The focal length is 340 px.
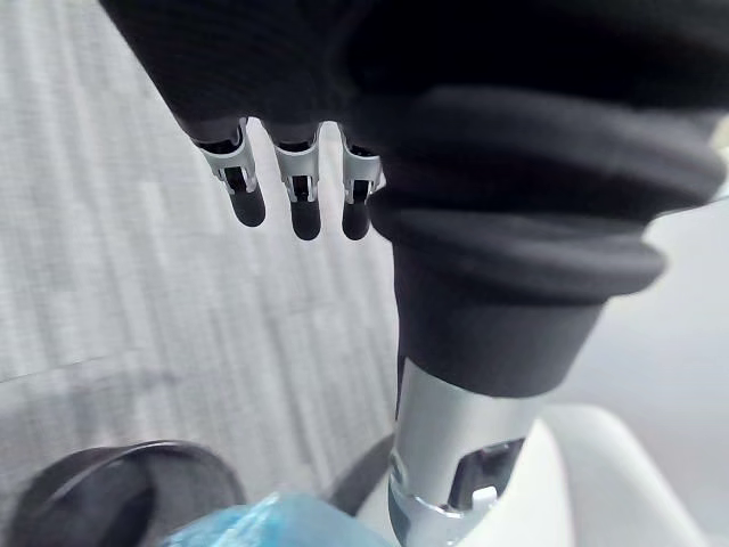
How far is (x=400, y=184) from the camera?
0.218ft

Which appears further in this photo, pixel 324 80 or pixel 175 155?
pixel 175 155

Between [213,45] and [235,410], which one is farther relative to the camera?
[235,410]

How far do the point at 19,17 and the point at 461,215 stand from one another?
2.665 feet

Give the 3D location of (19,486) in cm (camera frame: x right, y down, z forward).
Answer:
(-43.1, 24.5, 40.9)

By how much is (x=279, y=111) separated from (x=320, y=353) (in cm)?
70.5

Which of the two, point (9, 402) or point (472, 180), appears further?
point (9, 402)

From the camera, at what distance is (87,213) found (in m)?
0.520

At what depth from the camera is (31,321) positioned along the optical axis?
0.452 m

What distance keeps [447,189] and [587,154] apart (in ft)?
0.070

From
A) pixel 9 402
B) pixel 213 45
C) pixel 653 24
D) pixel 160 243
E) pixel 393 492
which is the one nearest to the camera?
pixel 653 24

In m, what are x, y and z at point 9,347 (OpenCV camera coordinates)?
(-0.463, 0.079, 0.433)

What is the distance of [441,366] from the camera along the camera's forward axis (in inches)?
2.86

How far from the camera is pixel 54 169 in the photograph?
504 millimetres

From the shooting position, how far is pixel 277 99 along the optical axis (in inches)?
2.95

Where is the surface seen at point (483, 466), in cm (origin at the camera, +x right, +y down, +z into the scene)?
(2.6, 4.3, 8.2)

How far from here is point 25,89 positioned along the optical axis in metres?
0.496

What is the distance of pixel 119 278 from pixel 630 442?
123.0 cm

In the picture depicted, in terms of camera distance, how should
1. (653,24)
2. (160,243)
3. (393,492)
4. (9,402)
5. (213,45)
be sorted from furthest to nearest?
(160,243), (9,402), (393,492), (213,45), (653,24)

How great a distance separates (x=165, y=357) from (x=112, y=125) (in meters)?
0.390

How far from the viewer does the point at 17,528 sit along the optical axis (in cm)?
39.8

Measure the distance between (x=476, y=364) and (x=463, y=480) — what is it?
35 mm

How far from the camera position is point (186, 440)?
54.3 centimetres
